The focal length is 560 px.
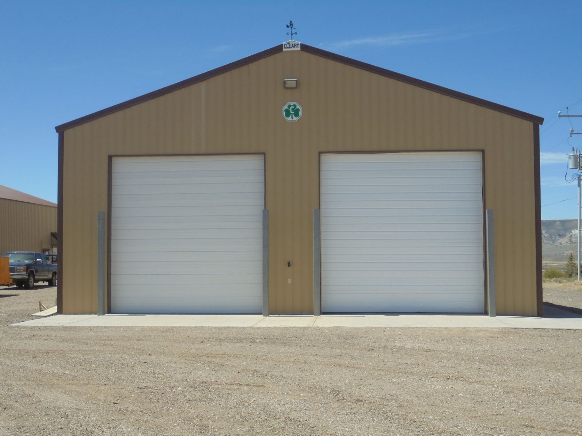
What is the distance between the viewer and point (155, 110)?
14.0m

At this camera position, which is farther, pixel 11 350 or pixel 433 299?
pixel 433 299

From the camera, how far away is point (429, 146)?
13.5 m

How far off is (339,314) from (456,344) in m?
4.35

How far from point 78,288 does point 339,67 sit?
27.6ft

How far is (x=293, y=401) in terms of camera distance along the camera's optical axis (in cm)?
600

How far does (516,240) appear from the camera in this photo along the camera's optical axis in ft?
43.1

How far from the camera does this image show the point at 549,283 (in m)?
28.5

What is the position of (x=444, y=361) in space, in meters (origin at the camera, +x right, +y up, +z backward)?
(2.18, -2.03, -7.99)

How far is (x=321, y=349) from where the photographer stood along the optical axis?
8977 mm

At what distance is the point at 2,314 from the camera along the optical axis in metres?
14.4

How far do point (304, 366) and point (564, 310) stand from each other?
32.6ft

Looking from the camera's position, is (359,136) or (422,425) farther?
(359,136)

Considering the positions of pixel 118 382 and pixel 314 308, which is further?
pixel 314 308

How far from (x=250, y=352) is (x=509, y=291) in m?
7.22

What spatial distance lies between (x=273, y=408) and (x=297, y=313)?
7698 millimetres

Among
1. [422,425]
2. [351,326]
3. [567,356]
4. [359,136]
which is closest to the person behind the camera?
[422,425]

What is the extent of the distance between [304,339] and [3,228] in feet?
96.0

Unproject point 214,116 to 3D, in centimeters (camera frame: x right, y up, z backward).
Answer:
(-188, 251, -1390)

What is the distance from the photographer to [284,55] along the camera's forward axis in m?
13.8

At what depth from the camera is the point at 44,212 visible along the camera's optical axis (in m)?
38.3

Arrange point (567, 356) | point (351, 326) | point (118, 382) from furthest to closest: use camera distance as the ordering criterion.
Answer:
point (351, 326), point (567, 356), point (118, 382)

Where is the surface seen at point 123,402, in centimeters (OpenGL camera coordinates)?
(-177, -195, -598)
